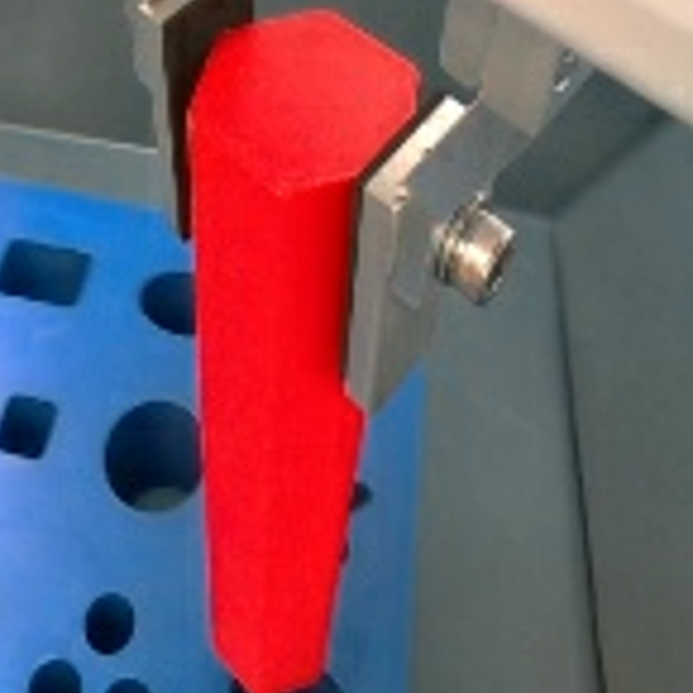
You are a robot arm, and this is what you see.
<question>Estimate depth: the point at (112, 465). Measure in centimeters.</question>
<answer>31.3</answer>
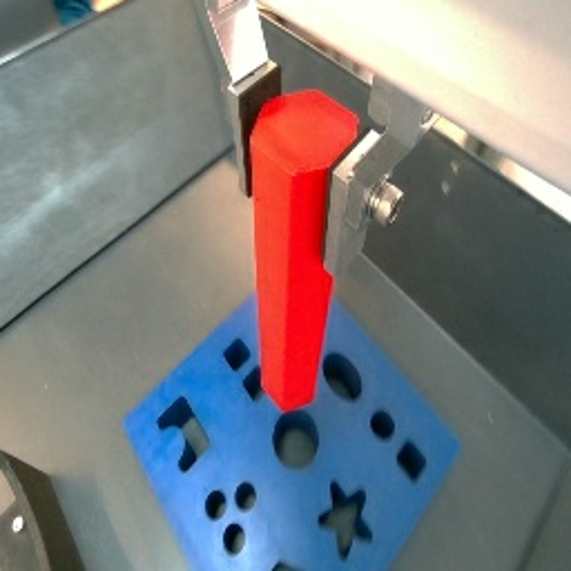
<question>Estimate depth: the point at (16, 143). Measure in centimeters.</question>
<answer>44.6</answer>
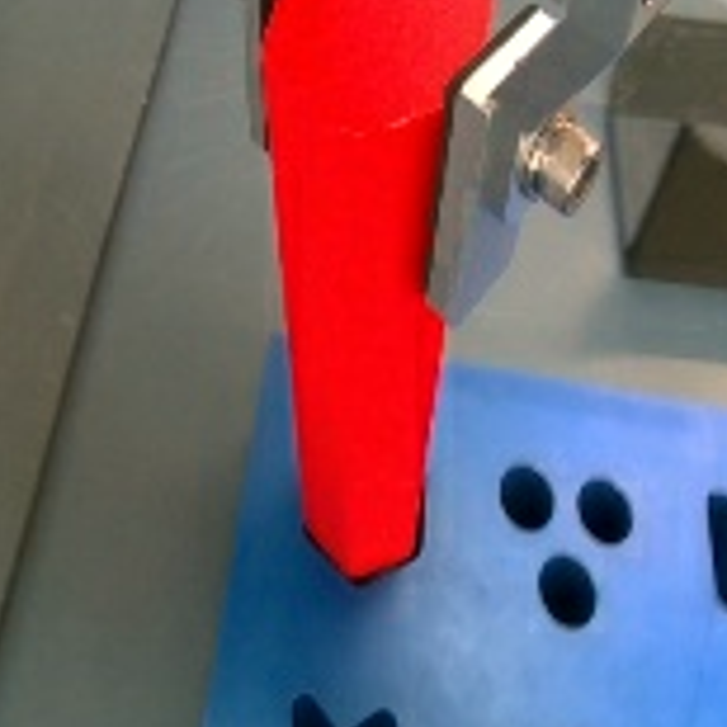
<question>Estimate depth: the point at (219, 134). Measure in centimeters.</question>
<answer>38.8</answer>
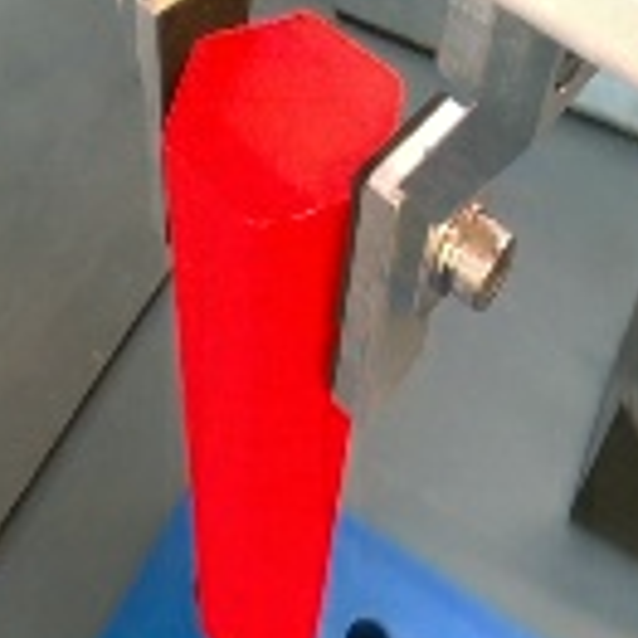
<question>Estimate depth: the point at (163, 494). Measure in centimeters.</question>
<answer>39.6</answer>
